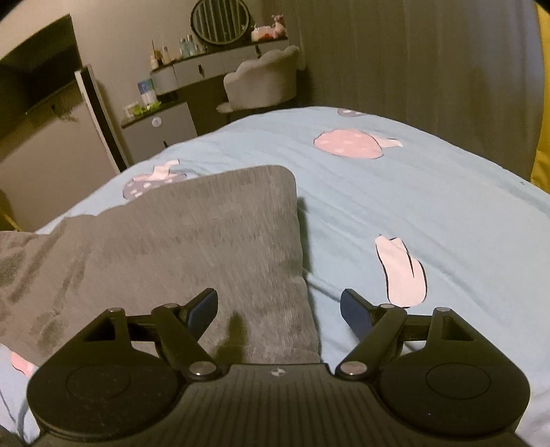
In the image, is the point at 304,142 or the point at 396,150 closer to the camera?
the point at 396,150

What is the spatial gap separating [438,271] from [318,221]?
133mm

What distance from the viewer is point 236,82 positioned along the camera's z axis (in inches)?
43.79

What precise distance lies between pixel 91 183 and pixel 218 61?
118.8 centimetres

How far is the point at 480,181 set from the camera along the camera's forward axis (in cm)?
27.9

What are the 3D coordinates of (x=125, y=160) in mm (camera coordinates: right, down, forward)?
(-917, -450, 1311)

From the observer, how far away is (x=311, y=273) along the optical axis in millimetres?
222

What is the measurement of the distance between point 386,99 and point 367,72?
160mm

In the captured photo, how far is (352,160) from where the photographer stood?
0.362 metres

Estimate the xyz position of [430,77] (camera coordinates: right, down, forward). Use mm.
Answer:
(574, -596, 714)

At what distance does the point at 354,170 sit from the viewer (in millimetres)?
338

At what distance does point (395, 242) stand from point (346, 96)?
120.7 centimetres

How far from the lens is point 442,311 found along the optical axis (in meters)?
0.079

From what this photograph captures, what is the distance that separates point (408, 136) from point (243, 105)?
41.45 inches

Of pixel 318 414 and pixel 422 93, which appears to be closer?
pixel 318 414

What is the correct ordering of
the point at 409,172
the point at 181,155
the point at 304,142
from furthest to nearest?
the point at 181,155 > the point at 304,142 > the point at 409,172

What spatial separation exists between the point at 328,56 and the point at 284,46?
35.8 centimetres

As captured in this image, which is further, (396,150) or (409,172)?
(396,150)

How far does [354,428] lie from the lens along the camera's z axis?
0.039m

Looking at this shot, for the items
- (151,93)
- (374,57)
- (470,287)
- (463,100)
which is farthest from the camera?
(151,93)

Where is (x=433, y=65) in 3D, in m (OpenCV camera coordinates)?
(0.573, -0.626, 0.668)

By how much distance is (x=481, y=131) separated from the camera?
643 mm

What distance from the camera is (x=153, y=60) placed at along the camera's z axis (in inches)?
46.31
